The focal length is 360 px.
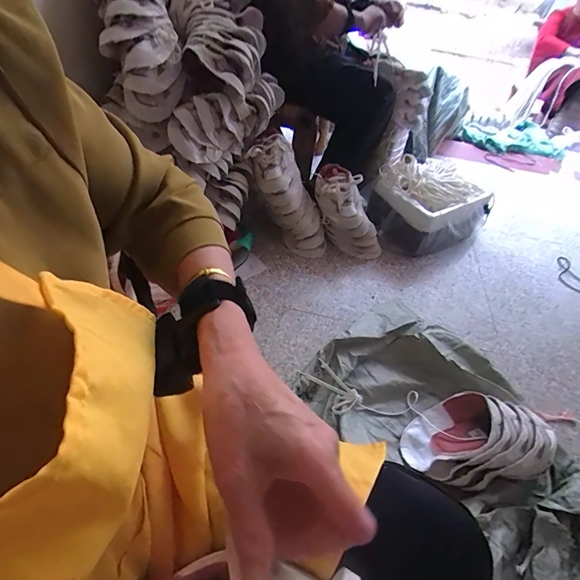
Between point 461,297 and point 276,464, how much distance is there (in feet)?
2.811

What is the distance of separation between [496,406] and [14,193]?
2.369 feet

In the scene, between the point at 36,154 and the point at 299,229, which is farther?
the point at 299,229

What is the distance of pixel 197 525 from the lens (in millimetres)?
254

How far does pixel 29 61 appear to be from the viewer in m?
0.181

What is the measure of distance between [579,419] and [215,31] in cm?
107.8

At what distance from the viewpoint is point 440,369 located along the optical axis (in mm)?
745

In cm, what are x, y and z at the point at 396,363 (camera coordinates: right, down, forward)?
(22.5, 15.4, 76.8)

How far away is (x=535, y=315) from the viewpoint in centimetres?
88.7

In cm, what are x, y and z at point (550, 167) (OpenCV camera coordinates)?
(90.4, -42.5, 126.6)

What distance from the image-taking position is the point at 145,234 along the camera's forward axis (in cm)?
29.8

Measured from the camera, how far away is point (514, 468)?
1.941ft

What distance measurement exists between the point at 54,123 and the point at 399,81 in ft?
2.805

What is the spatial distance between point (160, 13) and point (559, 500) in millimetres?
1121

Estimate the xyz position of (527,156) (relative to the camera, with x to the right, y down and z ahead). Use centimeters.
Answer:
(85.8, -48.3, 131.6)

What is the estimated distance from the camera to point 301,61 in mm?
936

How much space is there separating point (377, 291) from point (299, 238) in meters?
0.244

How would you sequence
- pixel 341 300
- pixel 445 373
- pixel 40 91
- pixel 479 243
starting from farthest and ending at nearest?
pixel 479 243 → pixel 341 300 → pixel 445 373 → pixel 40 91

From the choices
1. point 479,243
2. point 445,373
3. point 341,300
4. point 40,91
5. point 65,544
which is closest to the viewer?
point 65,544

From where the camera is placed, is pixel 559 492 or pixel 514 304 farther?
pixel 514 304

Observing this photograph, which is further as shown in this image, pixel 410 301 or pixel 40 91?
pixel 410 301

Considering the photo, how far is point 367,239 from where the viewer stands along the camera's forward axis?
37.60 inches

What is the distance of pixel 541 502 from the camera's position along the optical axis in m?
0.592
